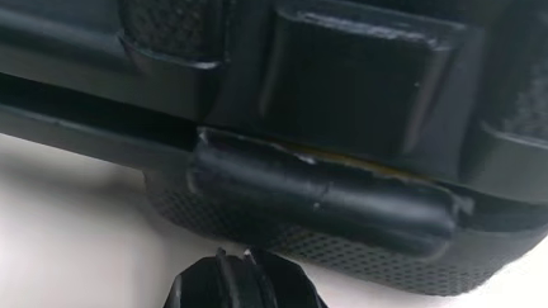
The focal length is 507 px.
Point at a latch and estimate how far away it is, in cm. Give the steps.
Location: (323, 199)
Endpoints: (190, 162), (456, 229)
Size in the image = √((456 − 190)² + (229 − 162)²) = 274 px
Actual size ≈ 3.6 cm
Depth = focal length × actual size / size in the image = 507 × 3.6 / 274 = 6.7 cm
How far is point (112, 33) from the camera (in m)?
0.063
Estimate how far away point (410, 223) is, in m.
0.065
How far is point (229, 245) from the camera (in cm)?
10.5
